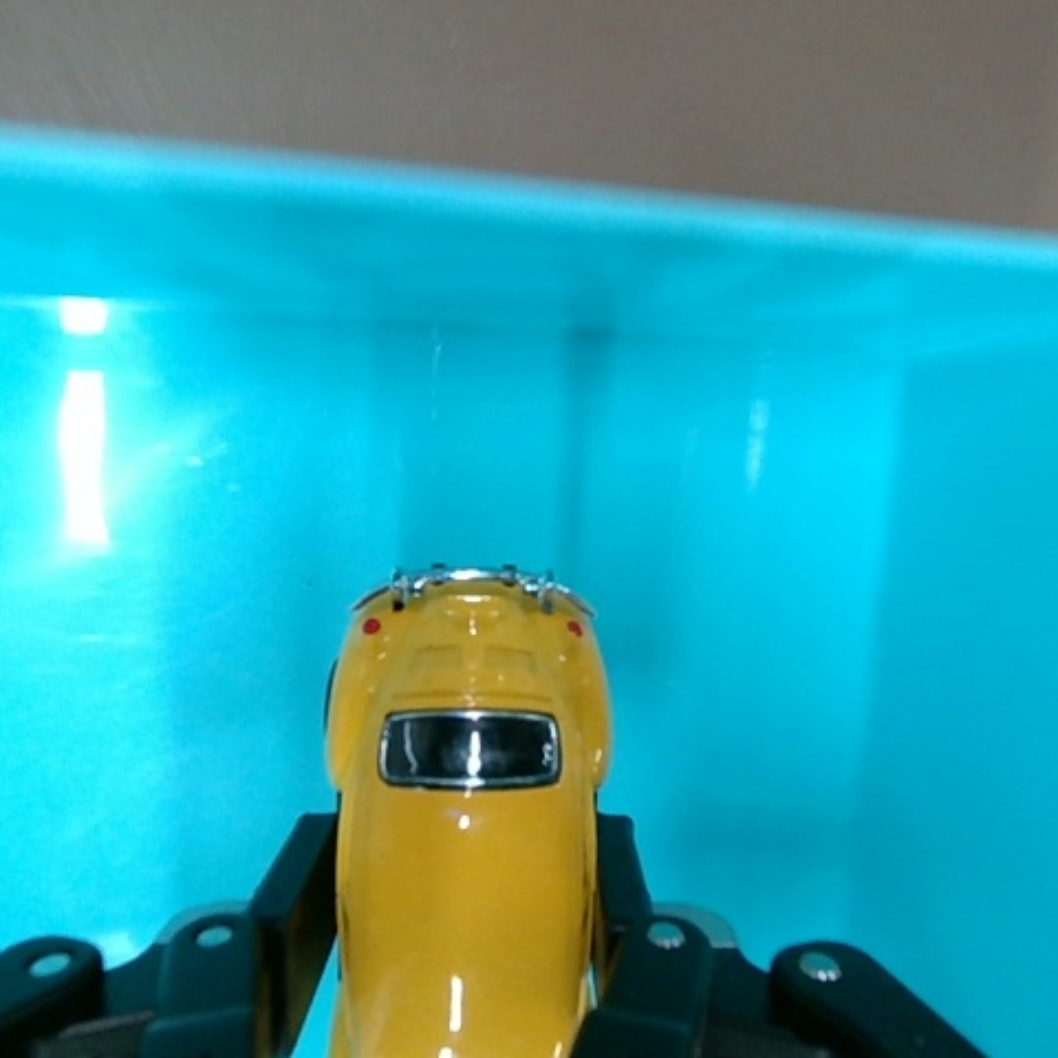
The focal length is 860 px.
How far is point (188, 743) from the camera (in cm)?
20.3
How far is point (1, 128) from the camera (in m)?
0.17
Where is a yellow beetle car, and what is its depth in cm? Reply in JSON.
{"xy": [468, 693], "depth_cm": 12.4}
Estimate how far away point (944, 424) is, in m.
0.22
